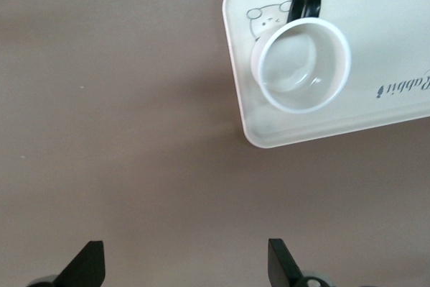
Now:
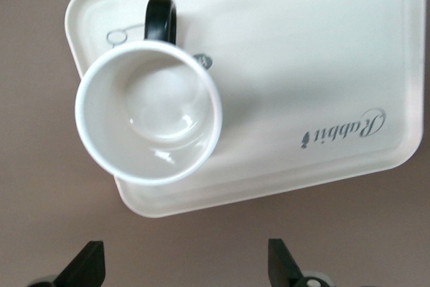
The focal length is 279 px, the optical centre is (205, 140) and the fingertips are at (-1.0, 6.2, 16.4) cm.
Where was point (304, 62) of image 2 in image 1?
[387, 32]
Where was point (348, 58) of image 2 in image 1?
[420, 28]
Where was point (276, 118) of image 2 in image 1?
[361, 74]
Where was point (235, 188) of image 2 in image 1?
[324, 127]
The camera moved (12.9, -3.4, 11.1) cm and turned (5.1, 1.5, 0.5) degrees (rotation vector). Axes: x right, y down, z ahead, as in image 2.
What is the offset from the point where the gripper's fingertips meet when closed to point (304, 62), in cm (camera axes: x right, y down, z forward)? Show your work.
Match in image 1: (387, 32)
Lens distortion: small
Corrected for the turn = (387, 32) rotated by (-5.1, -1.5, -0.5) degrees = (371, 60)
Disparity in x = 371 − 304 = 67 px
Pixels from centre = 371 − 205 = 166 px
Depth = (focal length × move right − pixels from centre × move ahead) ÷ disparity = (279 × 12.9 − 166 × 11.1) ÷ 67 = (3599.1 − 1842.6) ÷ 67 = 1756.5 ÷ 67 = 26.2 cm
Right of the camera = (x − centre x) × depth ÷ focal length = (304 − 205) × 26.2 ÷ 279 = 9.3 cm
Down from the camera = (y − centre y) × depth ÷ focal length = (62 − 140) × 26.2 ÷ 279 = -7.3 cm
Offset = (right, down, depth) − fingertips = (9.3, -7.3, 26.2) − (-1.0, 6.2, 16.4) = (10.3, -13.5, 9.8) cm
Between the fingers? no
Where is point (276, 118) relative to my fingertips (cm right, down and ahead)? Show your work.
Match in image 1: (361, 74)
Lens distortion: small
Corrected for the turn = (361, 74) rotated by (-5.1, -1.5, -0.5) degrees = (349, 99)
Disparity in x = 349 − 276 = 73 px
Pixels from centre = 349 − 205 = 144 px
Depth = (focal length × move right − pixels from centre × move ahead) ÷ disparity = (279 × 12.9 − 144 × 11.1) ÷ 73 = (3599.1 − 1598.4) ÷ 73 = 2000.7 ÷ 73 = 27.4 cm
Right of the camera = (x − centre x) × depth ÷ focal length = (276 − 205) × 27.4 ÷ 279 = 7.0 cm
Down from the camera = (y − centre y) × depth ÷ focal length = (118 − 140) × 27.4 ÷ 279 = -2.2 cm
Offset = (right, down, depth) − fingertips = (7.0, -2.2, 27.4) − (-1.0, 6.2, 16.4) = (8.0, -8.4, 11.0) cm
Between the fingers? no
